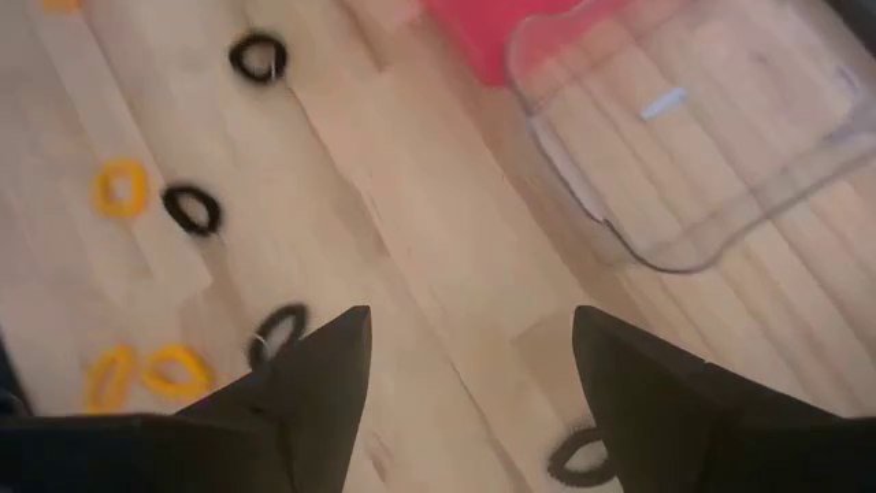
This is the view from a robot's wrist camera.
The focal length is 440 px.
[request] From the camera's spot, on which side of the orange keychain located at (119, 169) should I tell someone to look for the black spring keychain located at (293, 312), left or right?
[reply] Right.
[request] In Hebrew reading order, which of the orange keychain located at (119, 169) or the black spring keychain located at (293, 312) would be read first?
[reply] The black spring keychain.
